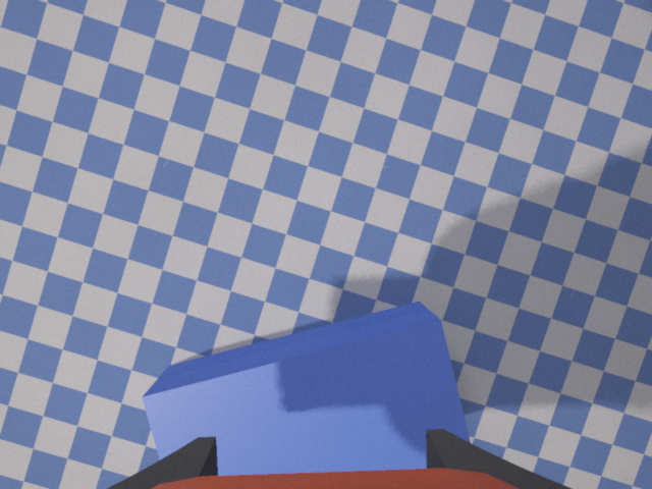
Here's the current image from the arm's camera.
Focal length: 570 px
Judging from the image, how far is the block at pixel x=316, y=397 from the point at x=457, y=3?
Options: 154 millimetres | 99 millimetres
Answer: 154 millimetres
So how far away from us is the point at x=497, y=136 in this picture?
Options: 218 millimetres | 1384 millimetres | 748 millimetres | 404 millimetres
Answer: 218 millimetres
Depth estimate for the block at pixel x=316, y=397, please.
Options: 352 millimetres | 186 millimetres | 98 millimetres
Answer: 186 millimetres
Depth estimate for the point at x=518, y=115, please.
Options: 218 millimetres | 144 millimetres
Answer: 218 millimetres
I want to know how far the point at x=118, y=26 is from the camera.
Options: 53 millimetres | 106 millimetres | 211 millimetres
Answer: 211 millimetres
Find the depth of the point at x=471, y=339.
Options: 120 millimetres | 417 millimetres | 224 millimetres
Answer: 224 millimetres
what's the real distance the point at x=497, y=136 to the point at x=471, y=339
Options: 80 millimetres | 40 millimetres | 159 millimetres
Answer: 80 millimetres
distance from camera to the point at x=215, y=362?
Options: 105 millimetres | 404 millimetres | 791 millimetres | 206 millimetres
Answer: 206 millimetres
